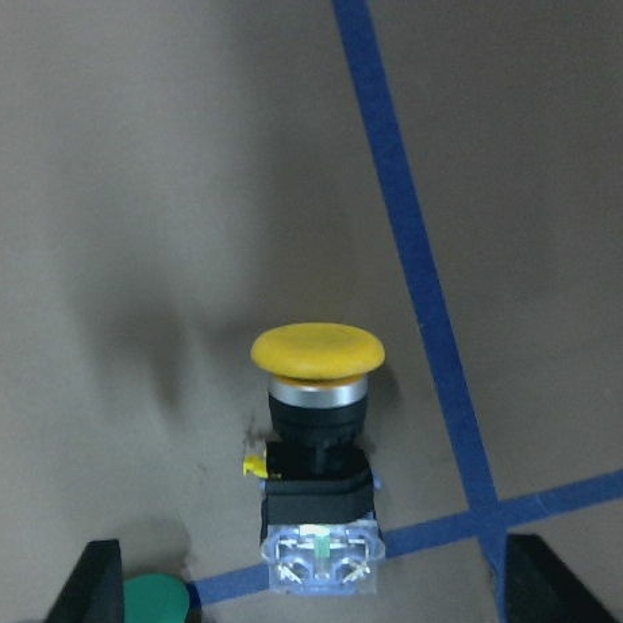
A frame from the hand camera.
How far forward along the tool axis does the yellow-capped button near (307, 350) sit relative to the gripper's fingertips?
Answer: ~1.2 cm
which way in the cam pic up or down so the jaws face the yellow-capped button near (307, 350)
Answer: up
